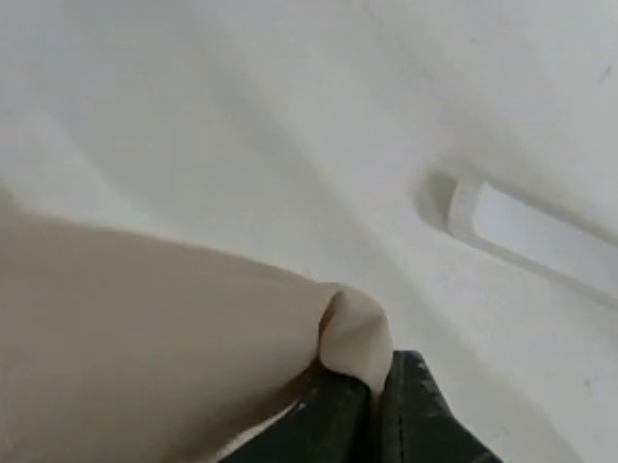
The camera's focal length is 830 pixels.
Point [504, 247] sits 17.7 inches from the camera.
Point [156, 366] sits 6.4 inches from the camera.
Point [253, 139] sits 16.7 inches from the camera.
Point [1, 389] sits 7.2 inches from the camera.
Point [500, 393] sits 18.1 inches from the camera.
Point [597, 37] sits 20.0 inches from the camera.
